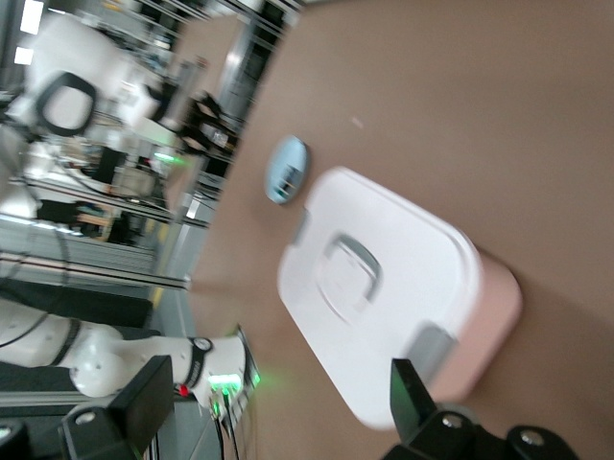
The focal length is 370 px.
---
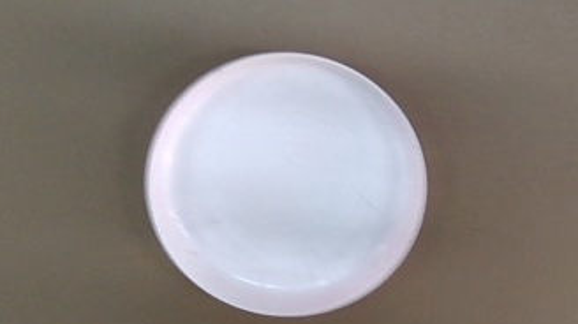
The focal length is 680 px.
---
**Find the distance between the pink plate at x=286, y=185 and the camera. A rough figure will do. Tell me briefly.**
Looks like 0.47 m.

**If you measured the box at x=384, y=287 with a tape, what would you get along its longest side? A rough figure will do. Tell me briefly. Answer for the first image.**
My estimate is 0.33 m.

